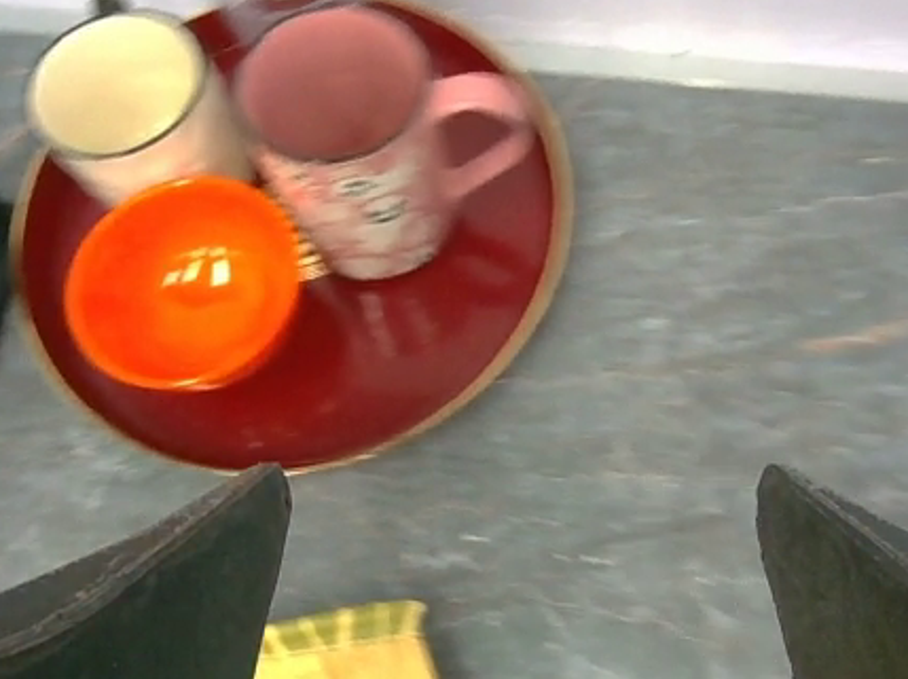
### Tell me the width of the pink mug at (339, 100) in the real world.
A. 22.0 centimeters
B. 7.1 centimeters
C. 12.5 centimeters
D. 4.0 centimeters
C. 12.5 centimeters

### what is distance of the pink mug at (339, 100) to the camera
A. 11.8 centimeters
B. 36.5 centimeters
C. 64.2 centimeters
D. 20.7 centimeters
B. 36.5 centimeters

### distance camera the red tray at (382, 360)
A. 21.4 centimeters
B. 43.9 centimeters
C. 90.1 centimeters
B. 43.9 centimeters

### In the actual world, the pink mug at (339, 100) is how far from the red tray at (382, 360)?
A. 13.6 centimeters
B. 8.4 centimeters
A. 13.6 centimeters

